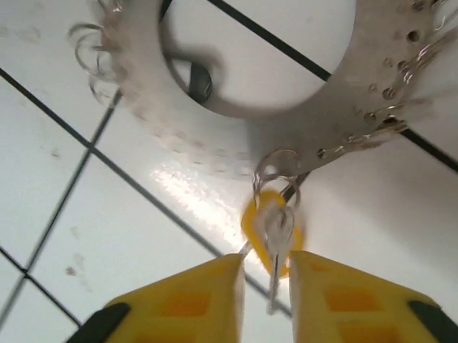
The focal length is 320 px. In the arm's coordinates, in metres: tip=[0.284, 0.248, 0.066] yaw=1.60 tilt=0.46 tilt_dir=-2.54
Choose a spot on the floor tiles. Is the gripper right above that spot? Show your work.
Floor tiles: at (422, 222)
Going straight down, the gripper lands at: (296, 218)
Offset right in the image: about 0.052 m
Offset up in the image: about 0.000 m
Image right, in the arm's axes = (cos(yaw), sin(yaw)) = (cos(1.60), sin(1.60)) = (-0.029, 1.000)
Image up, in the arm's axes = (-sin(yaw), cos(yaw)) = (-1.000, -0.029)
Move = offset right * image right + offset up * image up = 0.052 * (-0.029, 1.000) + 0.000 * (-1.000, -0.029) = (-0.002, 0.052) m
Target = tip + move = (0.284, 0.248) + (-0.002, 0.052) = (0.282, 0.300) m
Distance to move = sqrt((-0.002)^2 + 0.052^2) = 0.052 m
Lined up (within 0.02 m)? 0.052 >= 0.02, so no
